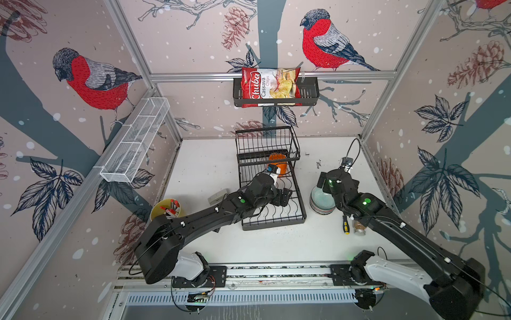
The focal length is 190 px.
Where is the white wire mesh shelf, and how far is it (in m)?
(149, 113), 0.910 m
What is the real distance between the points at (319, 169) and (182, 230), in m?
0.812
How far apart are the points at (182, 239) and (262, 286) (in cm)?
46.0
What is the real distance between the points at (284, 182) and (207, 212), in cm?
54.9
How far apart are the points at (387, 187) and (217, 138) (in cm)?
103.9
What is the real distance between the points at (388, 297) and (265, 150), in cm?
80.9
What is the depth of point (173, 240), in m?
0.420
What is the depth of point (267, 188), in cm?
61.4
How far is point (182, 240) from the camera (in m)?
0.437
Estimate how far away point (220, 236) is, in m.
0.859
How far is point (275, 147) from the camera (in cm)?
92.8
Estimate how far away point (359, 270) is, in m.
0.652
